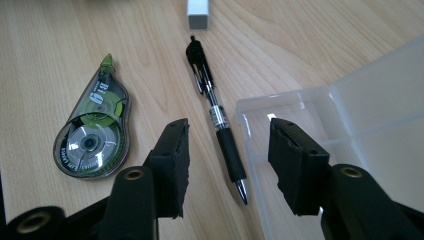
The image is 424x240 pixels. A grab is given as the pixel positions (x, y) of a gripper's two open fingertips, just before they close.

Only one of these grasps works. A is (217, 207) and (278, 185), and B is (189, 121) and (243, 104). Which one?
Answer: B

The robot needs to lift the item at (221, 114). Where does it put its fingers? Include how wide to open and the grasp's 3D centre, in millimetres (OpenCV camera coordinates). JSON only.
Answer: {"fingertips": [[191, 123], [236, 101]], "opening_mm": 40, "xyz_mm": [2, -6, 173]}

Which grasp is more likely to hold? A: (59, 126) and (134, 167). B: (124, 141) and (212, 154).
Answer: A

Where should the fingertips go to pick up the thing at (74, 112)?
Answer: [[70, 106], [149, 125]]

